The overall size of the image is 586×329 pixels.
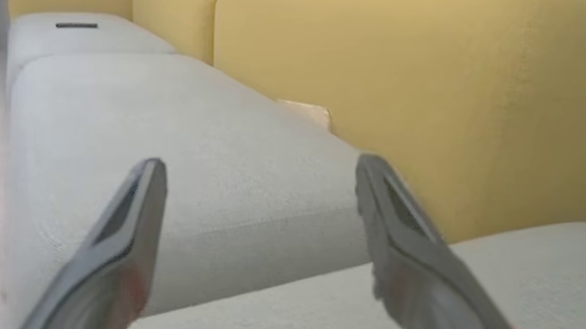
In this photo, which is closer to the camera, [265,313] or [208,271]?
[265,313]

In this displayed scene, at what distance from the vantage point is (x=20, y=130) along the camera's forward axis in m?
0.89

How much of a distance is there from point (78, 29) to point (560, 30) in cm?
159.0

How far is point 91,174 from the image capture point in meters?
0.65

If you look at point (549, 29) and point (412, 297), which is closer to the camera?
point (412, 297)

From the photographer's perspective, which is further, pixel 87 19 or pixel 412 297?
pixel 87 19

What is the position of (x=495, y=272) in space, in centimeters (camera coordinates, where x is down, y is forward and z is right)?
(10.3, 49.7, 19.4)

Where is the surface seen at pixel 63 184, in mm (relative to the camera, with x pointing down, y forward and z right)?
(26, 635, -301)

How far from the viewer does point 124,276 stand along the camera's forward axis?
0.256 ft

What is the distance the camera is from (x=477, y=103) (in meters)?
0.72

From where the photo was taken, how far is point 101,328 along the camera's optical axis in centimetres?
7.1

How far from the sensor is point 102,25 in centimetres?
189.1

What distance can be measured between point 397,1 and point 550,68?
279 millimetres

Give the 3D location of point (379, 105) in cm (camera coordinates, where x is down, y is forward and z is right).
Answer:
(-10.7, 89.2, 15.3)

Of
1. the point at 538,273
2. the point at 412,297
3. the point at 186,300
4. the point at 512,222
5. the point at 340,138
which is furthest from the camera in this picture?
the point at 340,138

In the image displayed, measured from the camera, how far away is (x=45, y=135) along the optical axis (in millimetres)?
794

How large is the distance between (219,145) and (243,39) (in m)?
0.71

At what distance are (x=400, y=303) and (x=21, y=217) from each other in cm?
66.1

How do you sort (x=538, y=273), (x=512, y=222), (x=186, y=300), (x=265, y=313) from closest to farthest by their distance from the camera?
1. (x=265, y=313)
2. (x=538, y=273)
3. (x=186, y=300)
4. (x=512, y=222)

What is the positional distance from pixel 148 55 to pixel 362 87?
0.78 meters

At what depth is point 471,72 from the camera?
2.360 ft

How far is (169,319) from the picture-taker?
0.41m

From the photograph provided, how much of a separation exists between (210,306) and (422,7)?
59.3cm
